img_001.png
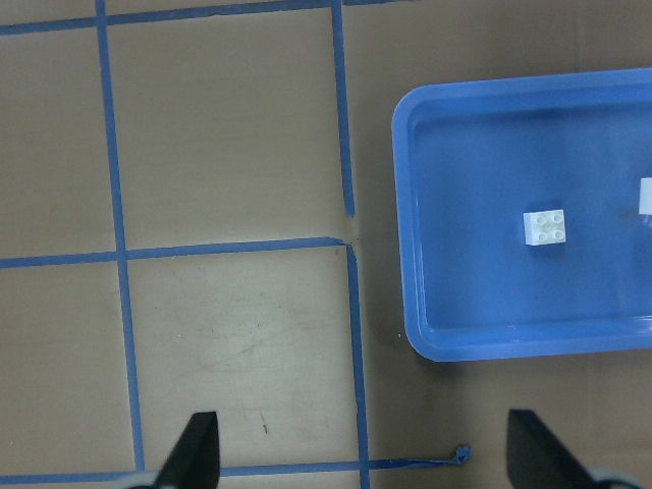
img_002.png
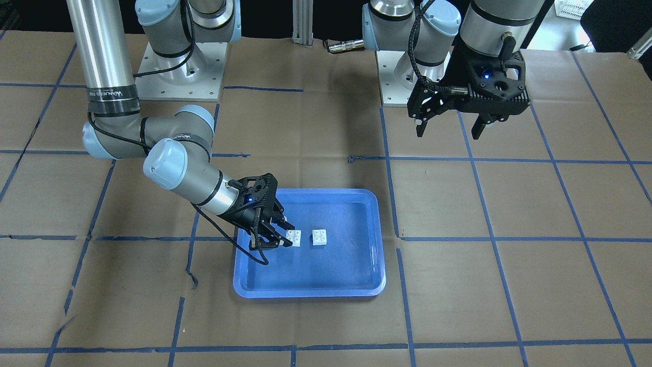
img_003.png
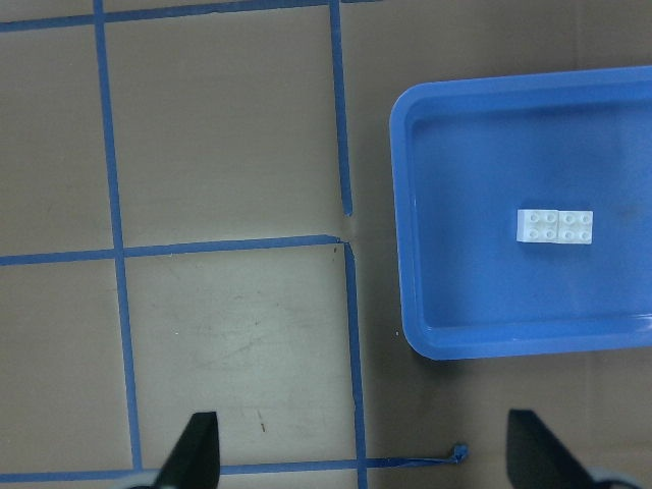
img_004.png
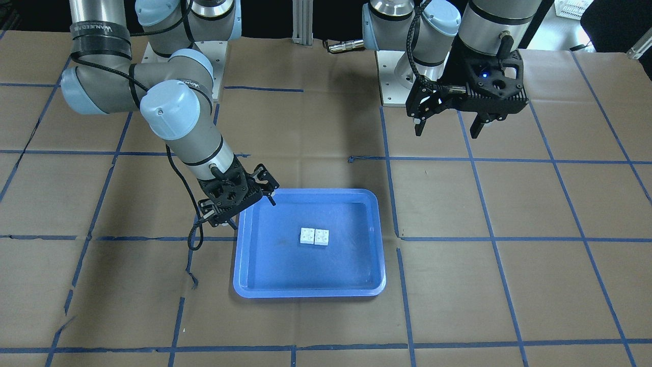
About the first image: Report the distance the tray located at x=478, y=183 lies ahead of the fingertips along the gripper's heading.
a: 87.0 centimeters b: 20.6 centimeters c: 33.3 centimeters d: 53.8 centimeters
c
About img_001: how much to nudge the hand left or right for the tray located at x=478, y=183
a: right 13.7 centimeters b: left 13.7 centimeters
a
